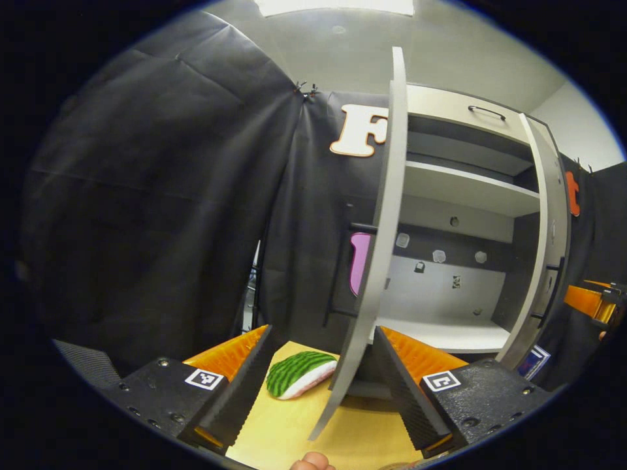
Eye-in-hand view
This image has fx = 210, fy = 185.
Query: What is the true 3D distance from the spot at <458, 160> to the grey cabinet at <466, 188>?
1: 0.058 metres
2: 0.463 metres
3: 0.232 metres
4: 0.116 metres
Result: 3: 0.232 metres
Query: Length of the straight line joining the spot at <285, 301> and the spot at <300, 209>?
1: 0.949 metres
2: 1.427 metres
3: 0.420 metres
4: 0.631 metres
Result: 3: 0.420 metres
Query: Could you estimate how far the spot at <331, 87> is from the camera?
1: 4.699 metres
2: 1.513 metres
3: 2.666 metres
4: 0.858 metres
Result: 4: 0.858 metres
